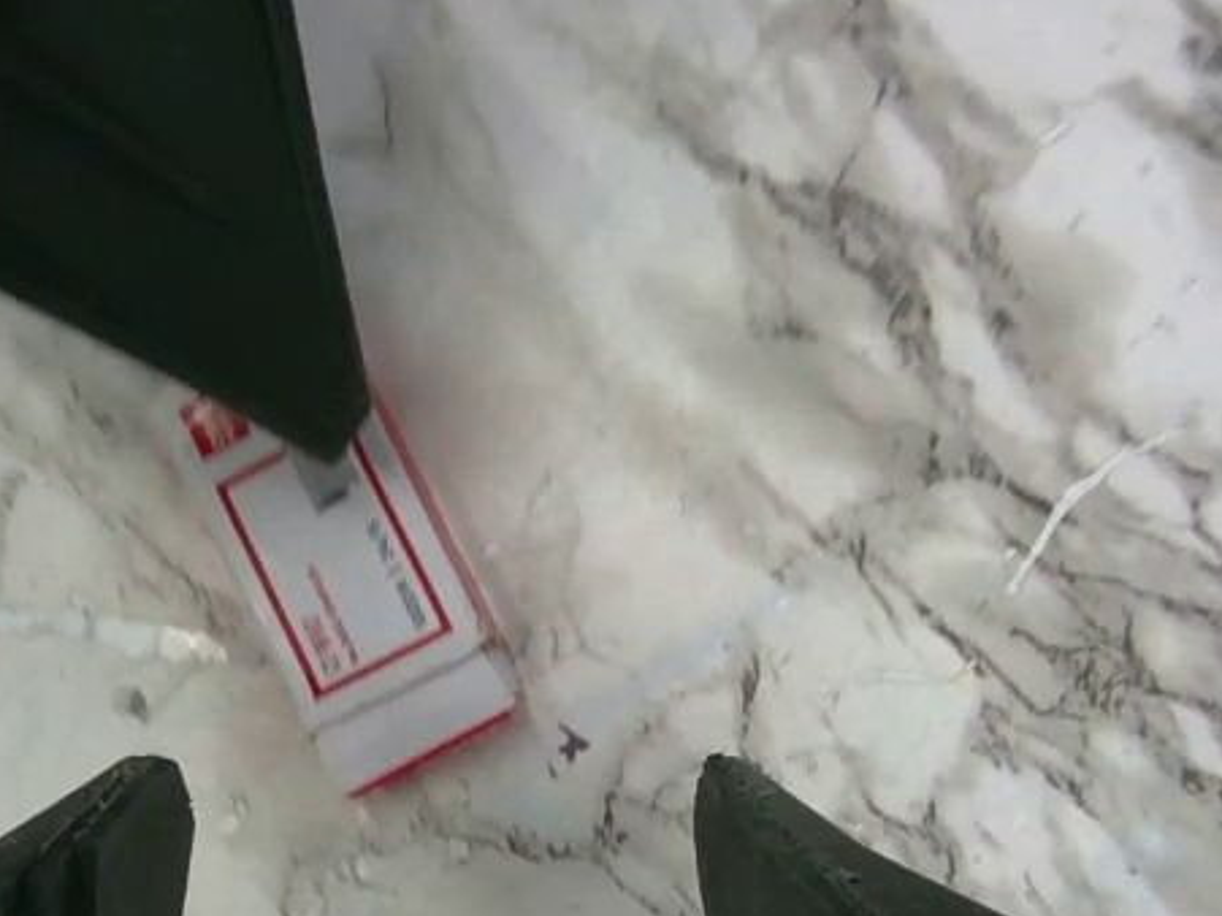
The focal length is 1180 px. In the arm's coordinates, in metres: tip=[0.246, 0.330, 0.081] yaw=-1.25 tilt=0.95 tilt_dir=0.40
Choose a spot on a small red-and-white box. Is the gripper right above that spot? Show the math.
Small red-and-white box: at (331, 532)
Where the gripper would land: (495, 761)
Offset right in the picture ≈ -0.027 m
Offset up in the picture ≈ 0.040 m
Picture right, in the arm's axes = (cos(yaw), sin(yaw)) = (cos(-1.25), sin(-1.25)) = (0.315, -0.949)
Picture up, in the arm's axes = (-sin(yaw), cos(yaw)) = (0.949, 0.315)
Move = offset right × picture right + offset up × picture up = -0.027 × (0.315, -0.949) + 0.040 × (0.949, 0.315) = (0.029, 0.038) m
Target = tip + move = (0.246, 0.330) + (0.029, 0.038) = (0.275, 0.368) m
Distance to move = √(0.029² + 0.038²) = 0.048 m
Lined up (within 0.02 m)? 0.048 ≥ 0.02, so no
